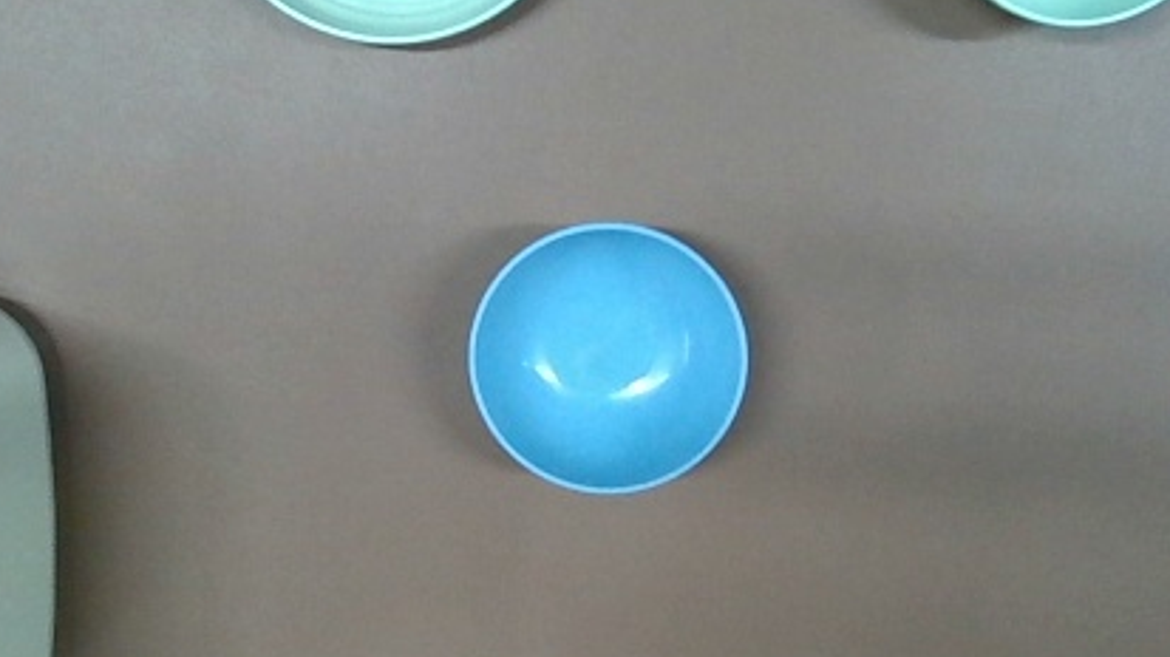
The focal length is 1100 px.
From where the picture was taken, the blue bowl at (610, 361) is about 0.584 m away.
Measured across, the blue bowl at (610, 361) comes to 0.142 m.
